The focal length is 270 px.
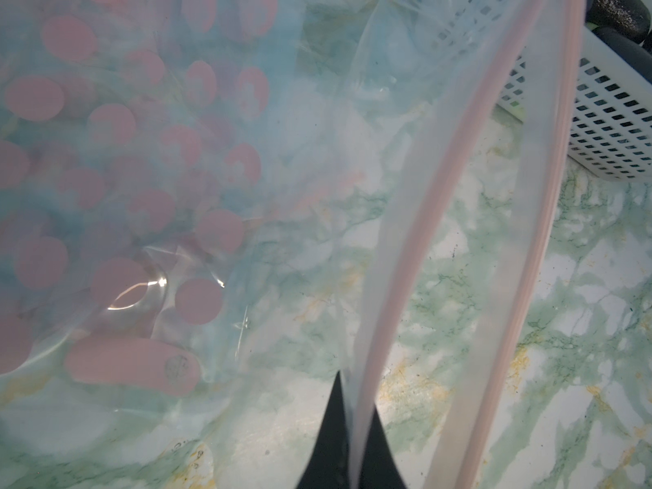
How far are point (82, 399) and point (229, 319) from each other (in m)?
0.085

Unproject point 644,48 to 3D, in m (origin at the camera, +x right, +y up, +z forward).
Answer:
(0.368, 0.212, 0.277)

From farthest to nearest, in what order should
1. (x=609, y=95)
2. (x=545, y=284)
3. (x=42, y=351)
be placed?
(x=545, y=284), (x=609, y=95), (x=42, y=351)

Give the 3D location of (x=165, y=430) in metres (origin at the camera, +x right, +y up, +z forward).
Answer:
(-0.097, -0.106, 0.180)

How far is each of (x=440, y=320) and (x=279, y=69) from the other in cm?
23.4

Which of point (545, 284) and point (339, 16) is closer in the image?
point (339, 16)

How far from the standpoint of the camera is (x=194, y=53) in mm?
201

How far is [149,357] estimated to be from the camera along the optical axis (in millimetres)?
181

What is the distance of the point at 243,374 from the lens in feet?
0.631

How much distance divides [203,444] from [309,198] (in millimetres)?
166

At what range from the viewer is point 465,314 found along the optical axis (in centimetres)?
23.6

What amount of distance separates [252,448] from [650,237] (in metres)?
0.479

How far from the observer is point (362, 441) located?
0.219ft

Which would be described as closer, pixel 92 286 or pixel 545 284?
pixel 92 286

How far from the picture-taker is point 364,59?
0.767ft

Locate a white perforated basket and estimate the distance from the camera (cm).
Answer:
[619, 128], 21.6 cm

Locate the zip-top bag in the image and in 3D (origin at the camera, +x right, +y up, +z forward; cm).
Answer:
[111,170], at (-13.7, 4.5, 18.5)

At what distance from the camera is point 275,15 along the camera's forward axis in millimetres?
218

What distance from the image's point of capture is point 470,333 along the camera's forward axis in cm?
23.5
